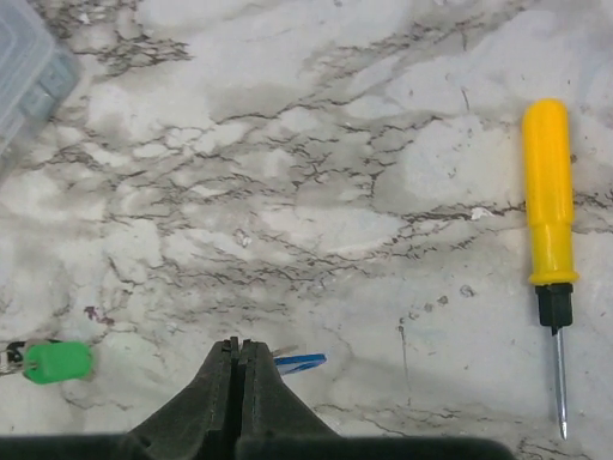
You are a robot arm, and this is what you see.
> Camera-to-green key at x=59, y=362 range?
around 0.264 meters
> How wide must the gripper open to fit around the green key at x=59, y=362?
around 0.023 meters
